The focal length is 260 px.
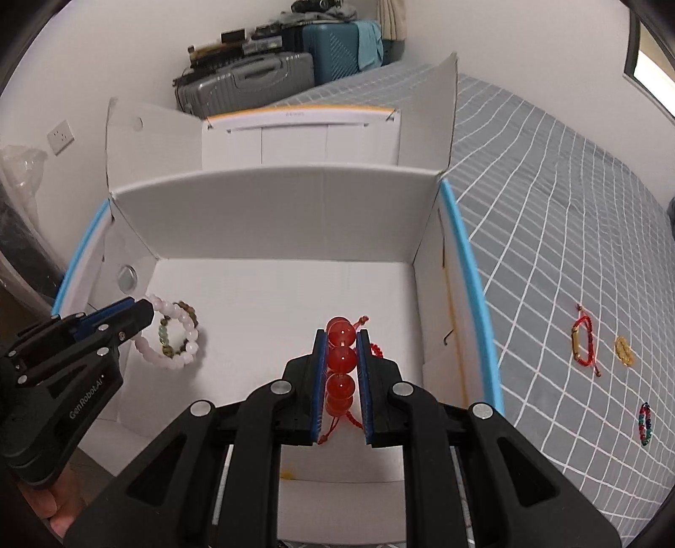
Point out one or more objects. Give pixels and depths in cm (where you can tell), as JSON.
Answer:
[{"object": "multicolour bead bracelet", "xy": [644, 424]}, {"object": "red bead bracelet", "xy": [341, 358]}, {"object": "bed", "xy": [549, 202], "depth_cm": 39.9}]

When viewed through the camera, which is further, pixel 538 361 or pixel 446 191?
pixel 538 361

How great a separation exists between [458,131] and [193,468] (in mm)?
725

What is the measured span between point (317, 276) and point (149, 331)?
0.690 feet

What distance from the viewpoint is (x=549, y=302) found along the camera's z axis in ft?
0.856

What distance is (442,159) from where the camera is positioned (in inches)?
7.43

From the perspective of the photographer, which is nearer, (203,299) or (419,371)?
(419,371)

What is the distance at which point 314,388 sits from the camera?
0.250ft

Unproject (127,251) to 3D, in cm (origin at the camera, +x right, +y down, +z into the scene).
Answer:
(-25.3, -2.8, 22.4)

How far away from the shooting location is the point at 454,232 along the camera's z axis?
0.527ft

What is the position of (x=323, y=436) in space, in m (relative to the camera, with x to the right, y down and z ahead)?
(-0.018, 0.136, 0.187)

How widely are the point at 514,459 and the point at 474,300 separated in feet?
0.328

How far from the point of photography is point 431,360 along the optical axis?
0.197 m

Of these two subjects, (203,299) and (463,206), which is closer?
(203,299)

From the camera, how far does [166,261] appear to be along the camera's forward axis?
28.2 centimetres

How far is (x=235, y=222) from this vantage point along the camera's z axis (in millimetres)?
234

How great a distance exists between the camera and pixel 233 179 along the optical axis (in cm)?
19.2

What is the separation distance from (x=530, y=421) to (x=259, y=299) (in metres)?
0.311
